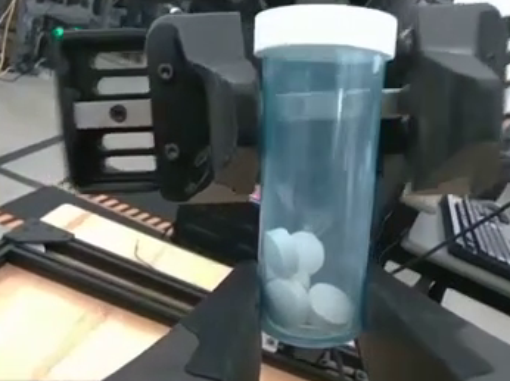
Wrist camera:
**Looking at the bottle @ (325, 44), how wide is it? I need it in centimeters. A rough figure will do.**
approximately 2 cm

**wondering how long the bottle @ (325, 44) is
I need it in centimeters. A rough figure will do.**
approximately 6 cm

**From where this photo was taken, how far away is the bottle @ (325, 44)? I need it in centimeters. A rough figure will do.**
approximately 8 cm

